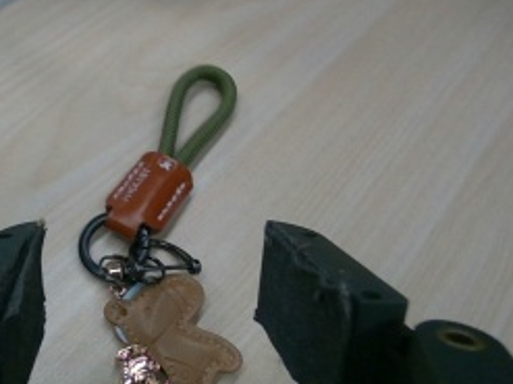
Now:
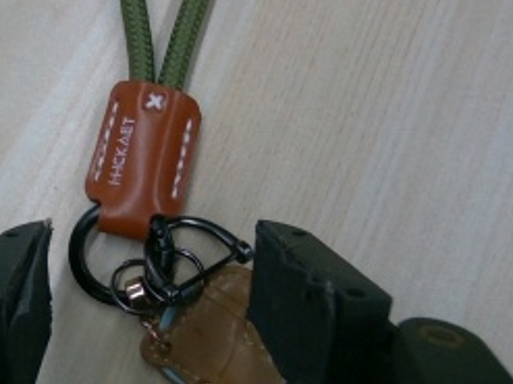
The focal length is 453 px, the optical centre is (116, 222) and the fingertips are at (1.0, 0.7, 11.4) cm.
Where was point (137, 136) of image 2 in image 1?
[148, 180]
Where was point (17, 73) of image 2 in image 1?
[90, 136]
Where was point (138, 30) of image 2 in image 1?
[170, 131]
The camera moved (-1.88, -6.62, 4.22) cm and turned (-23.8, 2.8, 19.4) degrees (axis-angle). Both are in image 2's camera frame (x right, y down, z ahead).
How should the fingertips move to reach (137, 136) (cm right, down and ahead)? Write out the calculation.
In image 1: (148, 180)
Lens distortion: small
With the camera's turn undone = (148, 180) rotated by (23.8, -2.8, -19.4) degrees = (76, -32)
Shift in y = -32 − 136 = -168 px
Pixels from centre = -32 − 222 = -254 px
Depth = (focal length × move down − pixels from centre × move ahead) / shift = (453 × (-6.62) − (-254) × 4.22) / (-168) = (-2998.86 − (-1071.88)) / (-168) = -1926.98 / (-168) = 11.5 cm
Right of the camera = (x − centre x) × depth / focal length = (137 − 116) × 11.5 / 453 = 0.5 cm
Down from the camera = (y − centre y) × depth / focal length = (136 − 222) × 11.5 / 453 = -2.2 cm
From the fingertips = (right, down, depth) − fingertips = (0.5, -2.2, 11.5) − (1.0, 0.7, 11.4) = (-0.5, -2.9, 0.1) cm
Would the fingertips close on that exact spot? no
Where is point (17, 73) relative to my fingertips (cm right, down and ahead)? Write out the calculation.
In image 1: (90, 136)
Lens distortion: small
With the camera's turn undone = (90, 136) rotated by (23.8, -2.8, -19.4) degrees = (-7, -65)
Shift in y = -65 − 73 = -138 px
Pixels from centre = -65 − 222 = -287 px
Depth = (focal length × move down − pixels from centre × move ahead) / shift = (453 × (-6.62) − (-287) × 4.22) / (-138) = (-2998.86 − (-1211.14)) / (-138) = -1787.72 / (-138) = 13.0 cm
Right of the camera = (x − centre x) × depth / focal length = (17 − 116) × 13.0 / 453 = -2.8 cm
Down from the camera = (y − centre y) × depth / focal length = (73 − 222) × 13.0 / 453 = -4.3 cm
From the fingertips = (right, down, depth) − fingertips = (-2.8, -4.3, 13.0) − (1.0, 0.7, 11.4) = (-3.8, -5.0, 1.6) cm
Would the fingertips close on that exact spot? no
